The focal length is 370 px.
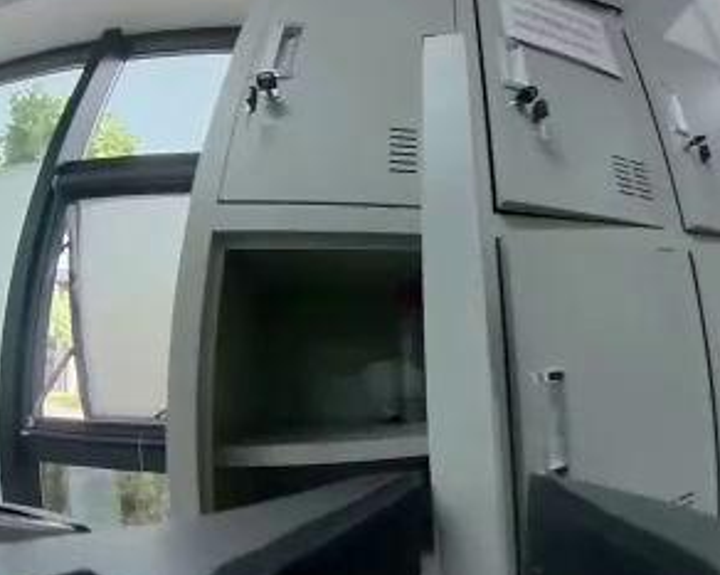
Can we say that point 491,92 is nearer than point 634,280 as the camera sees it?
No

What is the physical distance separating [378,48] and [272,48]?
135 millimetres

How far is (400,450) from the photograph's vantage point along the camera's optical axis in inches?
14.96

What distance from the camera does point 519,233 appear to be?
0.37 meters

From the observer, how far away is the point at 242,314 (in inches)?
19.80

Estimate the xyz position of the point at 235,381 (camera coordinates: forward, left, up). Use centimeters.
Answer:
(45.3, 15.2, -11.0)

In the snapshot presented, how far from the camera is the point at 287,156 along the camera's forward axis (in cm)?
40.1

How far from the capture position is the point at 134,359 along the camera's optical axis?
123.8 cm

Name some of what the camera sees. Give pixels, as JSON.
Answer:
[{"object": "door", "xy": [469, 255]}]

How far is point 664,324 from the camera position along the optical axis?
0.34 m

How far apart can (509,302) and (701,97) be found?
58.9 cm

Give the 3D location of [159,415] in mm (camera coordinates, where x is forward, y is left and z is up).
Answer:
(1198, 677, -409)

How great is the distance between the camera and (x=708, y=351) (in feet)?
1.08

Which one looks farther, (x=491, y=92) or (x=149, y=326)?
(x=149, y=326)

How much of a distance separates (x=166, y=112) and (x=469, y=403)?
5.506 feet

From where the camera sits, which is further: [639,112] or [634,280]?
[639,112]

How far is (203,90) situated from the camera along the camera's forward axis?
4.638 feet

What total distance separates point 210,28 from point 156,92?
33.9cm
